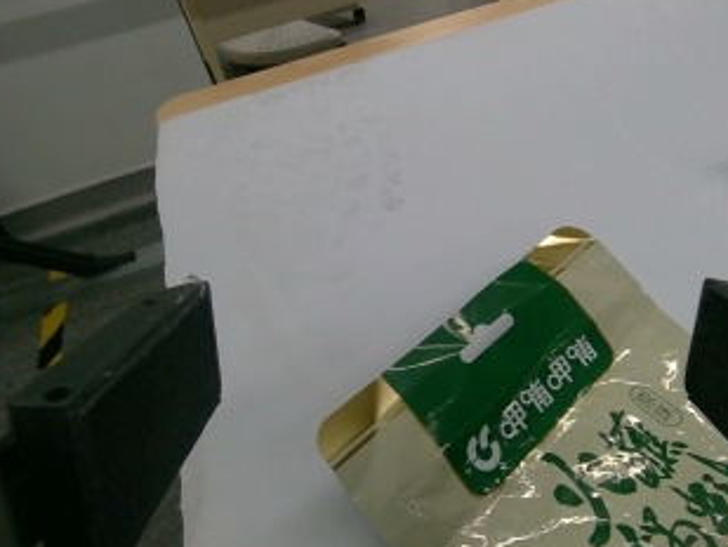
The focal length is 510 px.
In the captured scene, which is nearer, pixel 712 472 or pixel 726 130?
pixel 712 472

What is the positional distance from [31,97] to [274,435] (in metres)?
1.356

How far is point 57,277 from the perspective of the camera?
128.6cm

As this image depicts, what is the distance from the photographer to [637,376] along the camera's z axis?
0.577ft

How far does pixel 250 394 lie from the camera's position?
0.199 meters

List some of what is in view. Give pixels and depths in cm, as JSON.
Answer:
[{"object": "gold pouch", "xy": [554, 449], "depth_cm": 16.3}]

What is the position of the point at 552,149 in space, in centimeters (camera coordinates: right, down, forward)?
(10.5, -6.9, 27.7)

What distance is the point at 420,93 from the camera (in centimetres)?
34.8

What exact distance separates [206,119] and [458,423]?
30.3 centimetres

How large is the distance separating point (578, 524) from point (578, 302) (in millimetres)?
73

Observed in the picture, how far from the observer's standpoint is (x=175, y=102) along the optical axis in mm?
449

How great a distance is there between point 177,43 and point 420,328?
1.291m

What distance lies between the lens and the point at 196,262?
0.260m

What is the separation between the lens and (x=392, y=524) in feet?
0.468

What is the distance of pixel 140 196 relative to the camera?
4.725 ft

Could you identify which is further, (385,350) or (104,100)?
(104,100)

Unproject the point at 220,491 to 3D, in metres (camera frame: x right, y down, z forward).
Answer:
(-0.048, 0.073, 0.174)

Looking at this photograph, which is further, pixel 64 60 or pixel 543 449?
pixel 64 60
